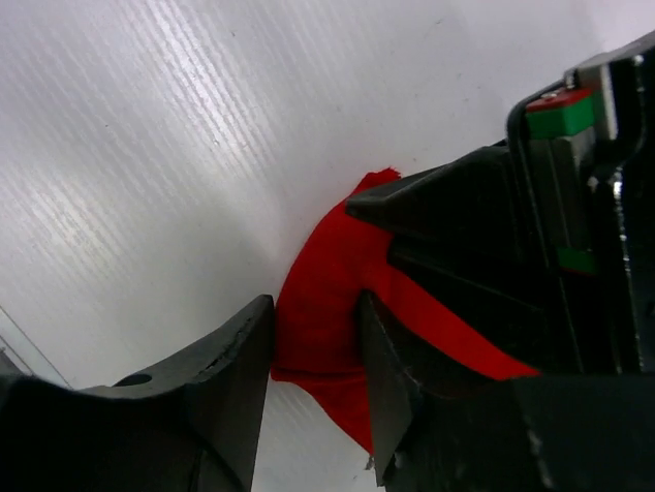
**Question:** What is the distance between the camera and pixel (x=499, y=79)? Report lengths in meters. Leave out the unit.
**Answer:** 0.168

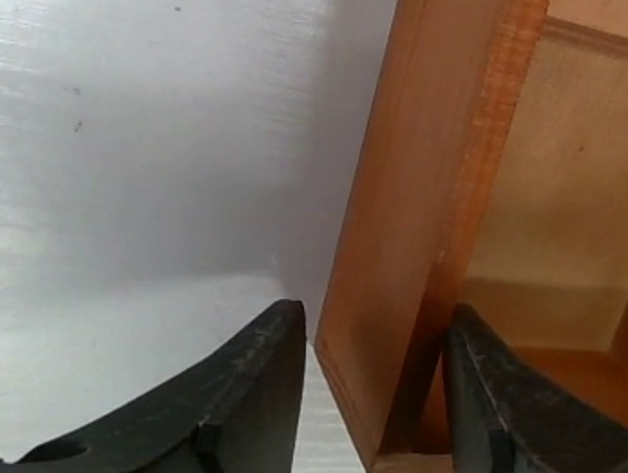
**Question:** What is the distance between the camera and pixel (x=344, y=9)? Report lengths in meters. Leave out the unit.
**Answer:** 0.146

